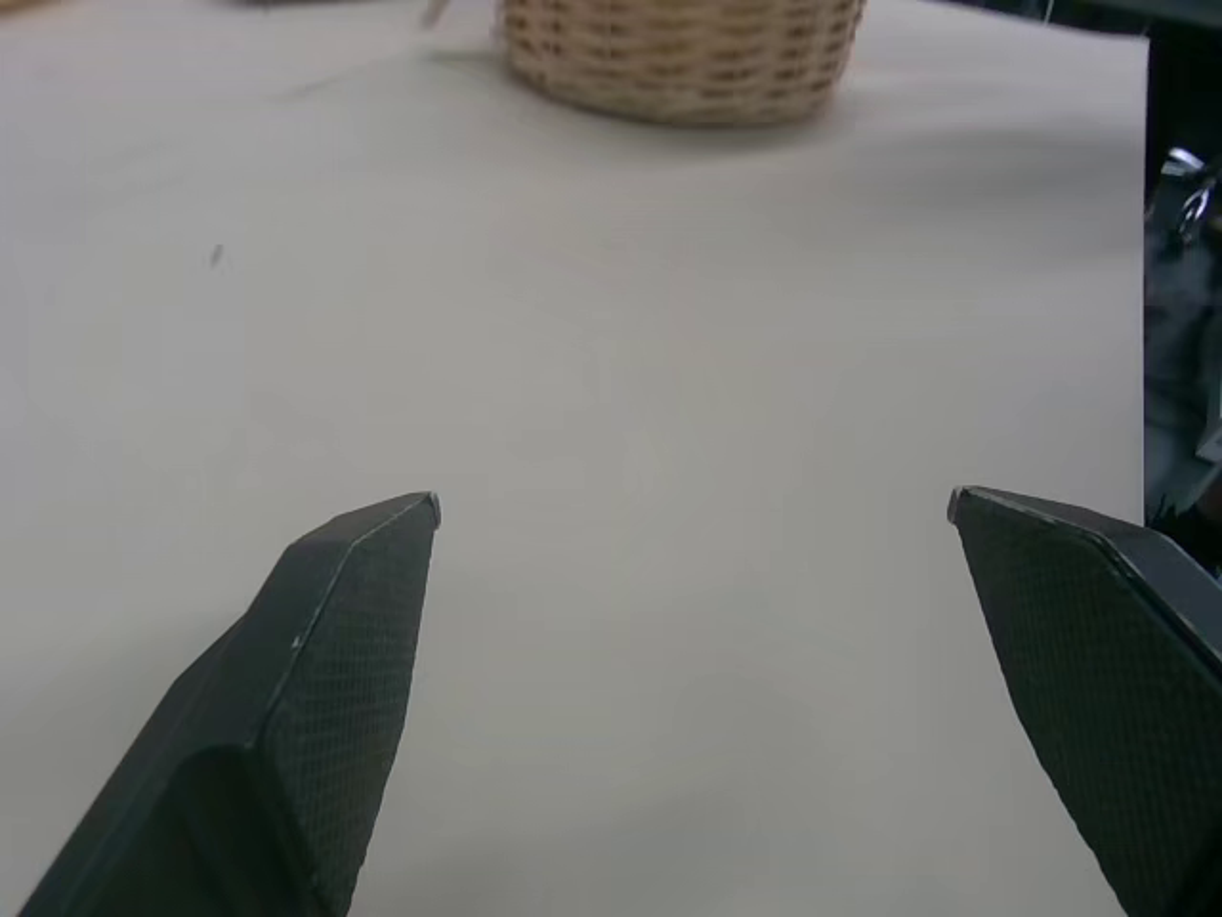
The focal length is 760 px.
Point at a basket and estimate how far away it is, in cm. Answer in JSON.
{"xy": [676, 62], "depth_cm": 34.6}
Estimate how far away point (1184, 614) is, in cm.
6.3
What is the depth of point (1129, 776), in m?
0.068
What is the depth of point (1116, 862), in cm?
7.1
